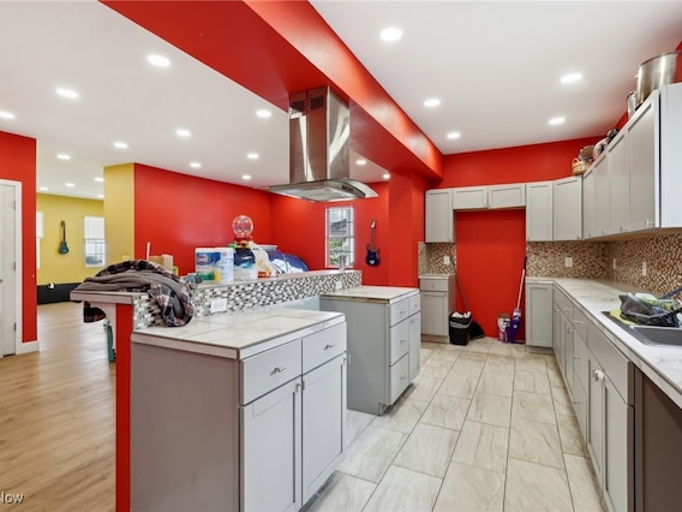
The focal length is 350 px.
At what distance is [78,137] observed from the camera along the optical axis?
4.58 meters

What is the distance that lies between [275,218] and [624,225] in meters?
7.32

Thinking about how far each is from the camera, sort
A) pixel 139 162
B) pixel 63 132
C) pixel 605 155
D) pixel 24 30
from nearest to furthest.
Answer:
pixel 24 30
pixel 605 155
pixel 63 132
pixel 139 162

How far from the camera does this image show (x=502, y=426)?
2.61 meters

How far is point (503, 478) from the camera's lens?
6.59 ft

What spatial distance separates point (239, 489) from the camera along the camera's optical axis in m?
1.35

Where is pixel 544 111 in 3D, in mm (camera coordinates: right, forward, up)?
(2153, 3681, 1530)

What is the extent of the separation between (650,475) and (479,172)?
4486mm

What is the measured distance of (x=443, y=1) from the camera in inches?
81.1

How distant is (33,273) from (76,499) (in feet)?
13.2

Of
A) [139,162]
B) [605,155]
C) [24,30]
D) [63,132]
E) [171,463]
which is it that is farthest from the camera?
[139,162]

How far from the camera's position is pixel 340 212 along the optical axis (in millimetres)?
8000

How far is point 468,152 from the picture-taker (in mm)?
5189

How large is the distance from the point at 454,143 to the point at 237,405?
4489 millimetres

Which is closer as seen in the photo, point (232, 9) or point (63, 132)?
point (232, 9)

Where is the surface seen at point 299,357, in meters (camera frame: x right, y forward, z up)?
(-0.20, 1.67, -0.49)

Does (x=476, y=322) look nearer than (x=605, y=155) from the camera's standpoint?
No

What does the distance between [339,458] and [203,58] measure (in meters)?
2.45

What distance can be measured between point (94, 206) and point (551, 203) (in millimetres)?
11450

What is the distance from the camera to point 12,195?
176 inches

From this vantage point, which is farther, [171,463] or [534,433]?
[534,433]

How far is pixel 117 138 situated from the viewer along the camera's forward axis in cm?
460

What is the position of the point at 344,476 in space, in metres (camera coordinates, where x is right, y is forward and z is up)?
(0.02, 2.04, -1.29)
